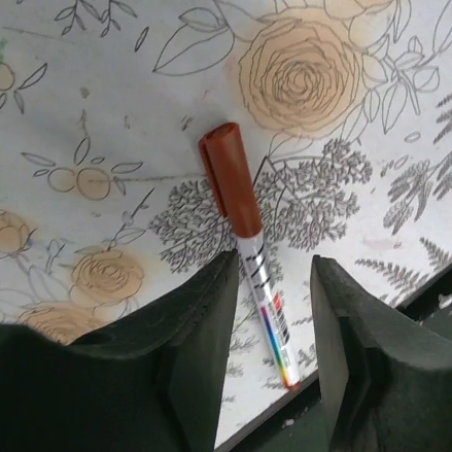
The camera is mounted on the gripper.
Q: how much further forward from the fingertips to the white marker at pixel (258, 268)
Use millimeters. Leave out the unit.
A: 14
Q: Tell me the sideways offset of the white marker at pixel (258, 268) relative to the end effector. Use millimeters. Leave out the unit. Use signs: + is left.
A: +5
